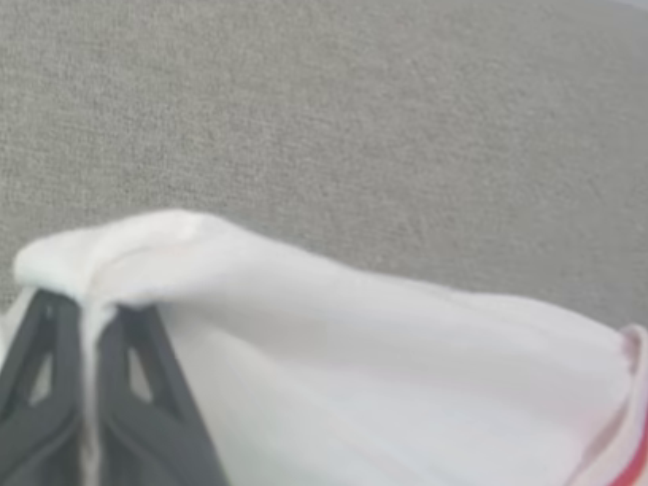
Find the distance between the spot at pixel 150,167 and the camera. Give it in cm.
22.1 centimeters
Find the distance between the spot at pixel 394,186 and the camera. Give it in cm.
25.9 centimeters
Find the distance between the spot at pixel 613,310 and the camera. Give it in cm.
26.5 centimeters
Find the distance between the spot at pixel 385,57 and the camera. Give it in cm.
31.0 centimeters
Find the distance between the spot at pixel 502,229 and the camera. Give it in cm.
26.7 centimeters
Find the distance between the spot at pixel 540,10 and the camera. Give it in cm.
39.4 centimeters
